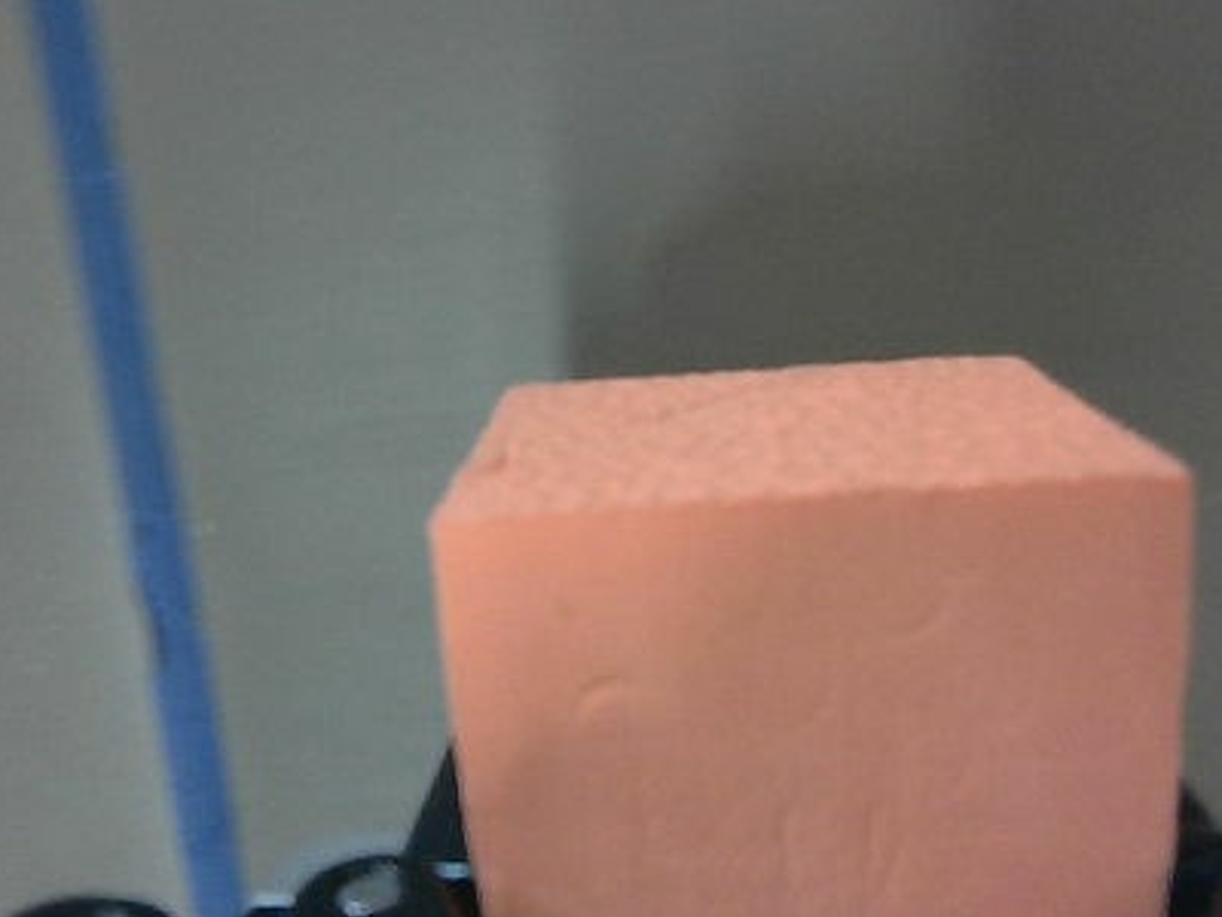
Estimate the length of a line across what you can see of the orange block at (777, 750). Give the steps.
Actual size: about 5.8 cm
Edge pixels: (459, 750), (1177, 750)
Size in the image = 1177 - 459 = 718 px
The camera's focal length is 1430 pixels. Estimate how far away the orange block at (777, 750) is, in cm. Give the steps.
Distance = focal length * actual size / size in the image = 1430 * 5.8 / 718 = 11.6 cm
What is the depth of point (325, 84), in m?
0.217
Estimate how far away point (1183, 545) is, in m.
0.114
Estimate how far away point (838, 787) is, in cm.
11.7
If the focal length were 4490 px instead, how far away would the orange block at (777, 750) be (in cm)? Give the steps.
Distance = focal length * actual size / size in the image = 4490 * 5.8 / 718 = 36.3 cm
